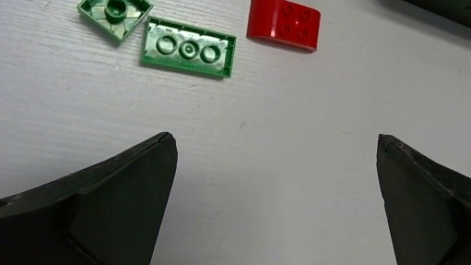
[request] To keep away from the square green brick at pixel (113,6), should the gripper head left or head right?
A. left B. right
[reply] B. right
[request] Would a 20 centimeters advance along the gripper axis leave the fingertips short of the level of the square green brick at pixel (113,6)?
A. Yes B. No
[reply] B. No
